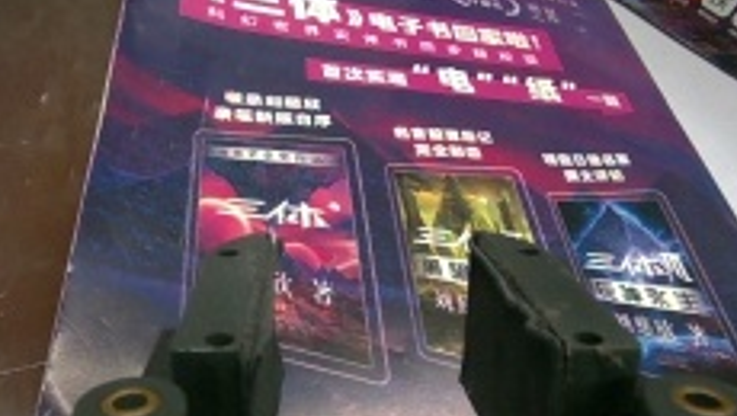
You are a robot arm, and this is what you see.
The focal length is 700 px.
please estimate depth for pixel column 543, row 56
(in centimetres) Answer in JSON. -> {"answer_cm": 24.4}
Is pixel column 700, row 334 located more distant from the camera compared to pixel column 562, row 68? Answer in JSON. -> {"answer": false}
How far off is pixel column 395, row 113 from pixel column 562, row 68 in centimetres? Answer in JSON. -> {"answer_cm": 7.6}
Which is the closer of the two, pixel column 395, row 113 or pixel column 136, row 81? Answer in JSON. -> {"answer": "pixel column 136, row 81"}
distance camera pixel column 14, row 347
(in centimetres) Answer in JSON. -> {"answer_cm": 12.3}
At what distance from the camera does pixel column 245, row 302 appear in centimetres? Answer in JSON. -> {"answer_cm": 8.0}
